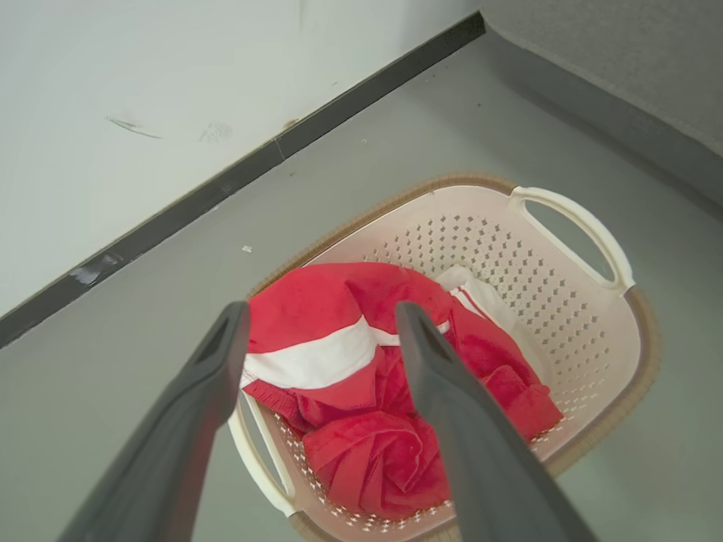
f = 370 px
Input: Please report the distance between the lens and the spot at pixel (311, 279). (in centimeters) Number only.
Output: 26.4
Input: Looking at this photo, what's the depth of the spot at pixel (93, 86), in centimeters? Number only.
Output: 35.6
Input: If I'm looking through this camera, how far away is the spot at pixel (216, 240), in centimeters? Number only.
Output: 53.0
Input: What's the distance to the spot at pixel (703, 254) from the camera position, in centimeters? Number only.
Output: 42.2
Input: Based on this photo, what's the distance between the spot at pixel (413, 488) and the spot at pixel (703, 254), in centimeters? Number only.
Output: 41.2
